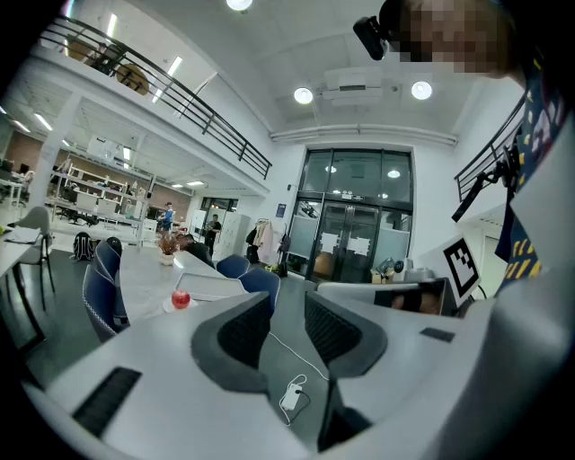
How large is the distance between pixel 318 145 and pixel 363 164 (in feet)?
5.376

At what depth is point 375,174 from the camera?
3496mm

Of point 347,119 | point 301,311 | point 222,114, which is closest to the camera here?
point 301,311

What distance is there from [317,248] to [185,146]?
4.064m

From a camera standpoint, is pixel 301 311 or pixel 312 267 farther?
pixel 312 267

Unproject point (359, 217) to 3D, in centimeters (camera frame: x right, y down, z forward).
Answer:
(202.8, -26.9, 350.0)

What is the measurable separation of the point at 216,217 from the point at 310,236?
119.38 inches

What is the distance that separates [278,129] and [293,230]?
387.7 centimetres

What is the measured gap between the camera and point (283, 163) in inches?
180.37

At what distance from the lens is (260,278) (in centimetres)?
105.2

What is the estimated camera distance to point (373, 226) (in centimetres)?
330.5

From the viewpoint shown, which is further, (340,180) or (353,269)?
(340,180)

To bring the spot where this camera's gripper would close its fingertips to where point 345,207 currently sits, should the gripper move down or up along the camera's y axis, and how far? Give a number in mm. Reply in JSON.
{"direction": "up", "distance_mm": 618}

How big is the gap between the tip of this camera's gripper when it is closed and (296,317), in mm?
2191

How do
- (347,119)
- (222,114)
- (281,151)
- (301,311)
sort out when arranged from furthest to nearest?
1. (281,151)
2. (347,119)
3. (222,114)
4. (301,311)

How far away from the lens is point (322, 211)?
3.975m

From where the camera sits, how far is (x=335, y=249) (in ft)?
11.961

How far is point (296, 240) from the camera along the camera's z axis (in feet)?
13.867

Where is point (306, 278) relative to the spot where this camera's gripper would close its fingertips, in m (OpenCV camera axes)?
(0.586, 1.465, 3.727)

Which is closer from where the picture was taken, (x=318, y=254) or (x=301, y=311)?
(x=301, y=311)

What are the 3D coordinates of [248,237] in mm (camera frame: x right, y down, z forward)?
(-1146, 303, 3985)

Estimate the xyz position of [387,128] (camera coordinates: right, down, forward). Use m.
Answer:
(2.910, -2.875, 2.850)

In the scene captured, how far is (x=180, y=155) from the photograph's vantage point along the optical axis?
2765mm

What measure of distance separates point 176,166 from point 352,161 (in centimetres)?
569.8

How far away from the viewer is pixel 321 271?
371.1 centimetres

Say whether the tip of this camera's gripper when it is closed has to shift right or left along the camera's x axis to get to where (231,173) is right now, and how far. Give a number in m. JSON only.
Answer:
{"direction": "left", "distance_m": 1.444}

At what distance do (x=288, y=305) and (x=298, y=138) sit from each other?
4868 mm
